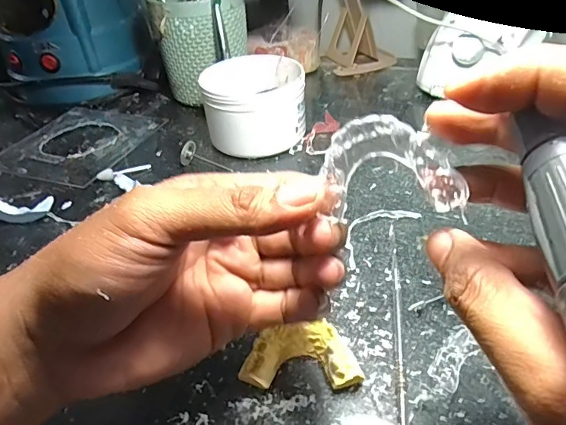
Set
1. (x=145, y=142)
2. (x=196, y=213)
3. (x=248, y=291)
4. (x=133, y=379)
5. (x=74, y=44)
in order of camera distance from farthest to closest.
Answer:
1. (x=74, y=44)
2. (x=145, y=142)
3. (x=248, y=291)
4. (x=133, y=379)
5. (x=196, y=213)

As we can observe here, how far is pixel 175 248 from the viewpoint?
0.559ft

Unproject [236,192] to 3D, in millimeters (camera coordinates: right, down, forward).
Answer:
(-17, -7, 170)

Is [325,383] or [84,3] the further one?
[84,3]

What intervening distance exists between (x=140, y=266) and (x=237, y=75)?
28.8 centimetres

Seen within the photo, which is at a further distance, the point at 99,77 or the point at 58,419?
the point at 99,77

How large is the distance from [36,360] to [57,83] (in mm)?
424

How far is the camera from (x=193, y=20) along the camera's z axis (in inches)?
17.27

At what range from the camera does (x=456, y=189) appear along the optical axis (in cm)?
16.1

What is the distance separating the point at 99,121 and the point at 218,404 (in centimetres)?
36.3

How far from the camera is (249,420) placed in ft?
0.73

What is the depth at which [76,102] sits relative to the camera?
1.706ft

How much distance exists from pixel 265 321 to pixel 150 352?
0.05 meters

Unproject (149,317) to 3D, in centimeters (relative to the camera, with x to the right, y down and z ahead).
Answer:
(-5.5, 4.3, 19.0)

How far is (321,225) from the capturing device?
172 mm

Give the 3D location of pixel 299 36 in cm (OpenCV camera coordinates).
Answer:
(1.9, -20.7, 54.2)

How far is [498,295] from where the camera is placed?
0.423ft

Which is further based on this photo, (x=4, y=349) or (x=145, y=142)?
(x=145, y=142)

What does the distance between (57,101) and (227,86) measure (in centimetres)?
24.0

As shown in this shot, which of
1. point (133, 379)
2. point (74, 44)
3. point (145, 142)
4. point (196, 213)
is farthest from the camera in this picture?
point (74, 44)

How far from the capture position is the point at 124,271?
0.531ft

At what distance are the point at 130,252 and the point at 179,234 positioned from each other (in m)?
0.02

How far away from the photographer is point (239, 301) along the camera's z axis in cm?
20.8
